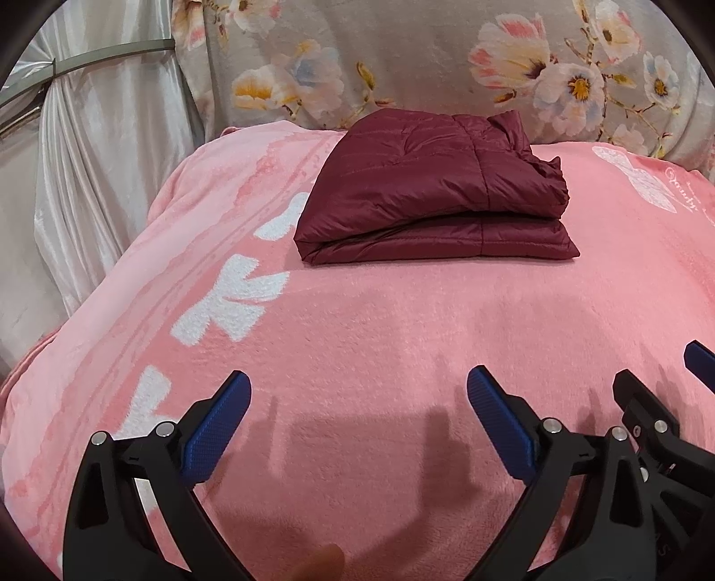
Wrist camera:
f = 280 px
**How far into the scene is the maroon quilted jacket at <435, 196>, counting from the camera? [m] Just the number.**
0.189

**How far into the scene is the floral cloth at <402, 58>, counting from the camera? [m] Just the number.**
0.396

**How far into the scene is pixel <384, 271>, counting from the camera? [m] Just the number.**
0.222

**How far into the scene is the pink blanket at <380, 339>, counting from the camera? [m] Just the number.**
0.171

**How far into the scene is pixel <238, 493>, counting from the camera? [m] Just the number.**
0.105

